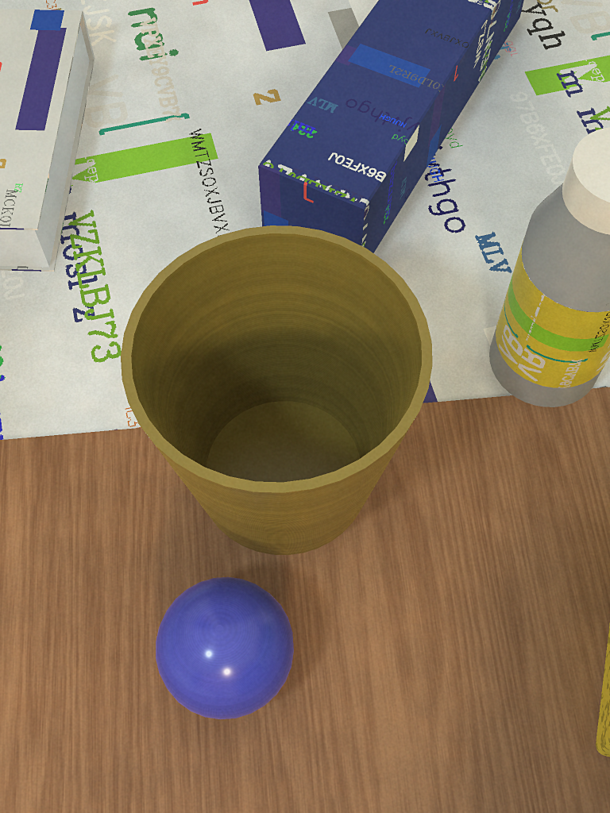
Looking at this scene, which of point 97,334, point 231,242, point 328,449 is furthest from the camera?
point 97,334

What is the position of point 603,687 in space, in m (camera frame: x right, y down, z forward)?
(0.096, 0.091, 0.312)

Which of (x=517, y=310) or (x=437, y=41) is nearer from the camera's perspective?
(x=517, y=310)

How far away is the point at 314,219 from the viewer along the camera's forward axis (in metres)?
0.38

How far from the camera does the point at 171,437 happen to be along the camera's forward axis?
30.2 centimetres

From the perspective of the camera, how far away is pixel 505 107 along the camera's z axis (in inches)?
17.22

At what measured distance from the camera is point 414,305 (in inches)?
11.07

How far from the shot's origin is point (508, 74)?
0.45 metres

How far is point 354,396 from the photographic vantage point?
33.8 cm

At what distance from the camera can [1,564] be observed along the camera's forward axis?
0.34m

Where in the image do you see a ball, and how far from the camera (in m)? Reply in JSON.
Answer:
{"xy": [224, 648], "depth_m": 0.279}

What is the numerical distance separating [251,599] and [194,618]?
18mm

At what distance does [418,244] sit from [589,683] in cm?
18.5

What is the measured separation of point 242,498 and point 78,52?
0.26 meters

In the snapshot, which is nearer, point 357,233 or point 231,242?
point 231,242

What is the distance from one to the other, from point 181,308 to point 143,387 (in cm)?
3.2

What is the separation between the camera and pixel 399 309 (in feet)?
0.94

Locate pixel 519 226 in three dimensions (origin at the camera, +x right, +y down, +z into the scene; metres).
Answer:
(0.090, -0.076, 0.405)
